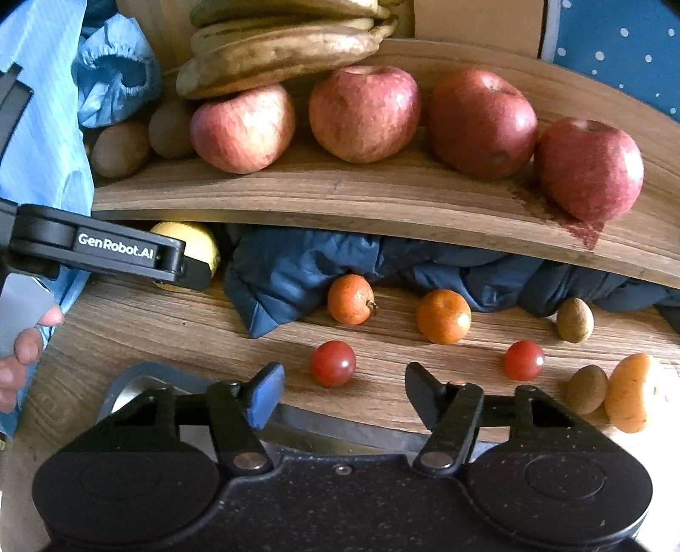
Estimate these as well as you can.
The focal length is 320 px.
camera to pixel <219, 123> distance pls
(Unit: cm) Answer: Somewhere near 14.4 centimetres.
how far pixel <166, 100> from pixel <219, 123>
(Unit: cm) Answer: Around 9.9 centimetres.
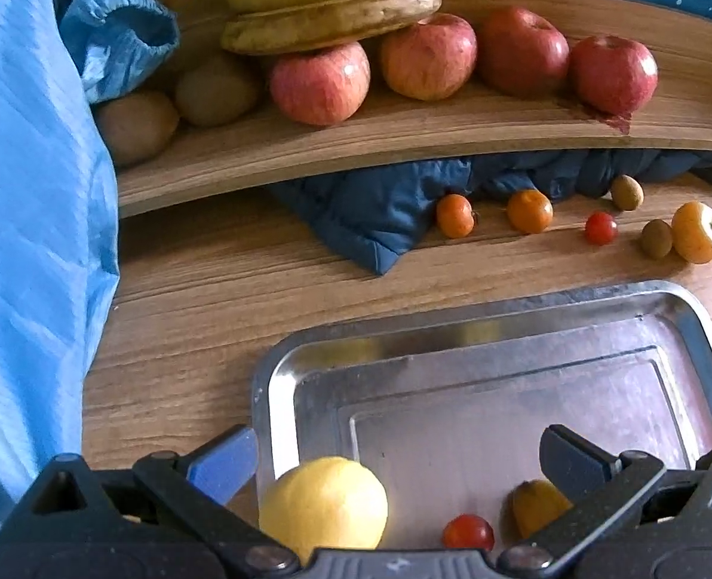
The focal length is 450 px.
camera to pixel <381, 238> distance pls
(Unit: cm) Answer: Somewhere near 28.1 centimetres.
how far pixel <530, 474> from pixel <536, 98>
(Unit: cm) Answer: Around 24.8 centimetres.
